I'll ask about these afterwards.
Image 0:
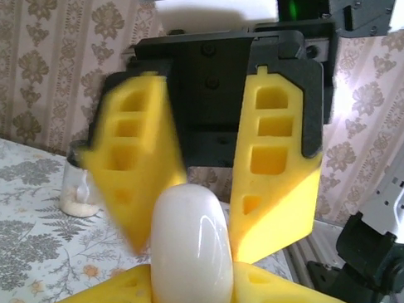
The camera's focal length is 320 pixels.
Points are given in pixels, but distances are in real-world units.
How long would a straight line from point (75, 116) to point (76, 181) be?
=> 28 centimetres.
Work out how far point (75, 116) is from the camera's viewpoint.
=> 72 centimetres.
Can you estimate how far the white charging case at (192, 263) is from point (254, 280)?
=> 2 centimetres.
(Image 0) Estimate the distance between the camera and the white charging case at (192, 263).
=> 7 centimetres.
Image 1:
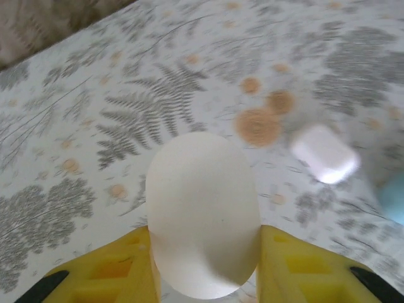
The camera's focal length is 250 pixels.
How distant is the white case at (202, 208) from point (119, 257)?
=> 3 centimetres.
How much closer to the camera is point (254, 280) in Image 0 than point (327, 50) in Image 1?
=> 23 centimetres.
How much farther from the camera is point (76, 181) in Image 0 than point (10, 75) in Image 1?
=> 18 centimetres.
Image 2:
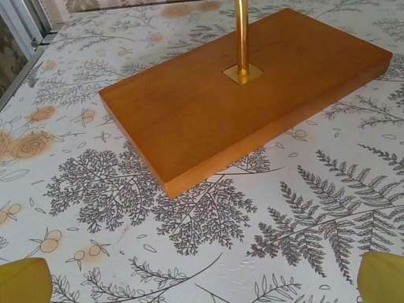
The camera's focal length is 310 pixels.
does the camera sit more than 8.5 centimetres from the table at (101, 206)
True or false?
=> True.
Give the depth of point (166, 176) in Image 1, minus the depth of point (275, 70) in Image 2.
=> -16 centimetres.
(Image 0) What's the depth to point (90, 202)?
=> 51 centimetres.
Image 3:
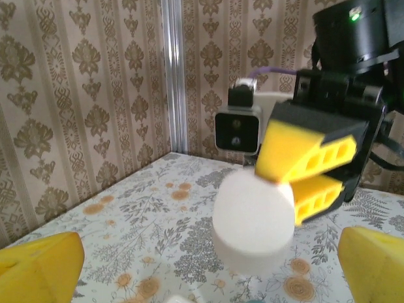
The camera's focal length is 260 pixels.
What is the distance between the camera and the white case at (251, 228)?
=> 12 centimetres.
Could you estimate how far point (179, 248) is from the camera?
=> 42 centimetres.
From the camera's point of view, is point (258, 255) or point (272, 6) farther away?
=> Point (272, 6).
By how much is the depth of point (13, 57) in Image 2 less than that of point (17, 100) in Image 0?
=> 30 centimetres.
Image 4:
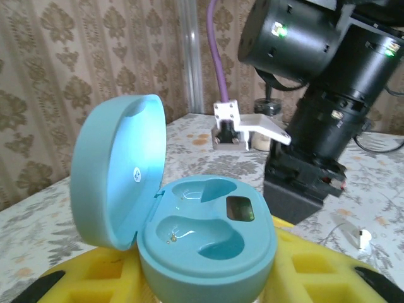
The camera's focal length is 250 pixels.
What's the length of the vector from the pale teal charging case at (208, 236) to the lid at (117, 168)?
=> 3 centimetres.
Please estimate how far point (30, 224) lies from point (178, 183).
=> 41 centimetres.
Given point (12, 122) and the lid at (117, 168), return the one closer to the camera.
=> The lid at (117, 168).
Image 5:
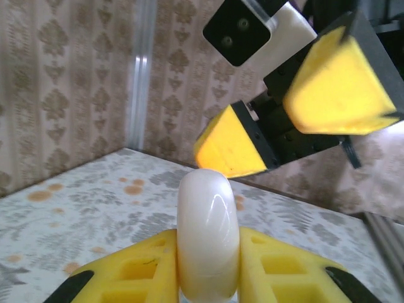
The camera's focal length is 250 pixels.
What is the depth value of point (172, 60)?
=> 73 centimetres.
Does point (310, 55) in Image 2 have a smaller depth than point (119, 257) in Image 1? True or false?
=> False.
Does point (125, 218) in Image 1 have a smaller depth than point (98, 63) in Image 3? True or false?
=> True.
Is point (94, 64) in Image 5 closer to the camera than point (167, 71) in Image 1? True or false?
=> False.
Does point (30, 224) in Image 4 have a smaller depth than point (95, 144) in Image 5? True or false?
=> True.
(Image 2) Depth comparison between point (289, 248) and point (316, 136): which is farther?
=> Point (316, 136).
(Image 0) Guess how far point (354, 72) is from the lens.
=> 68 centimetres.
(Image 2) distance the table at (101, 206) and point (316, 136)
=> 16 centimetres.
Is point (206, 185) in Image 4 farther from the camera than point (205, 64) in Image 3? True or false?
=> False.
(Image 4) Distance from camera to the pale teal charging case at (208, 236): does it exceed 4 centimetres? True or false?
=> True.
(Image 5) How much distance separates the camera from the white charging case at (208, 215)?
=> 7 centimetres.
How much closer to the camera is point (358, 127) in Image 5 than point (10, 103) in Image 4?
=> 32 centimetres.
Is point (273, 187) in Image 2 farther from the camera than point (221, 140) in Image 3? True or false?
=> False.
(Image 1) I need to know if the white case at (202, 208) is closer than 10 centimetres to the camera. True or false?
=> True.
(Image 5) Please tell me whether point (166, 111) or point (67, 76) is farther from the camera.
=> Point (166, 111).
